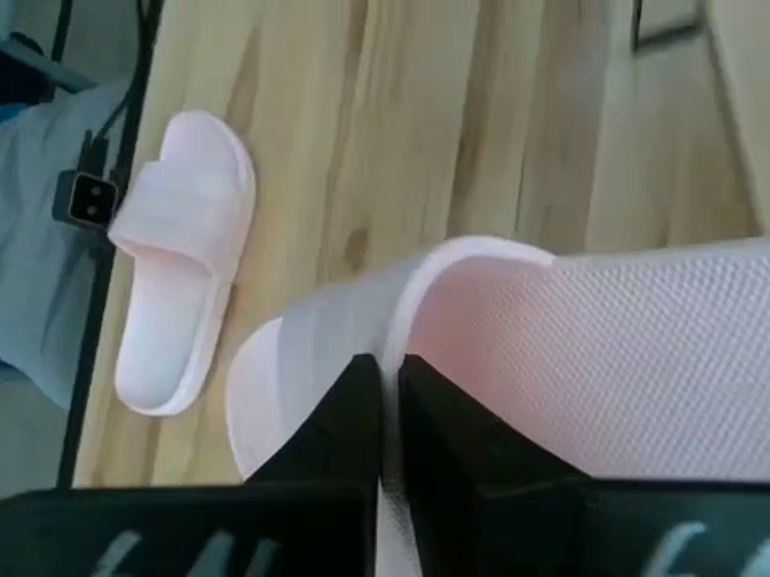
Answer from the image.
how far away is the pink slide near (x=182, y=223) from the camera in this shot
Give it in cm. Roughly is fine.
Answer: I'd say 39 cm.
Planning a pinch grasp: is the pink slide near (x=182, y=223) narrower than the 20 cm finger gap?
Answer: Yes.
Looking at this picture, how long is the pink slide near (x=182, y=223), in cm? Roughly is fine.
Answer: 24 cm end to end.
